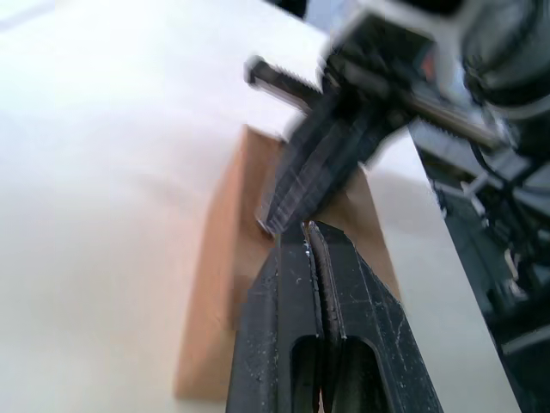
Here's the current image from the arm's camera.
The surface at [507, 391] to the surface at [290, 303], how far (centimeters)? Roughly is fine.
~24 centimeters.
Depth comparison between the surface at [290, 303] and the surface at [523, 49]: which is farther?
The surface at [523, 49].
Can you tell how far the surface at [516, 33] is from the camera (centimeters)? Roughly is fine.
~19 centimeters.
Now find how far the surface at [516, 33] is from the surface at [418, 16]. Use centimeters. Roughly is fine.
~10 centimeters.
Is the surface at [336, 323] more in the foreground than the surface at [418, 16]?
Yes.
I want to know how far the surface at [523, 49] is from the surface at [336, 323]. Use centimeters. Roughly is fine.
~23 centimeters.
If I'm looking through this camera, how far away is the surface at [507, 391] (centimeters)? Roughly is fine.
~22 centimeters.
What depth does the camera see the surface at [357, 70] at (centimeters)? Roughly is fine.
~15 centimeters.
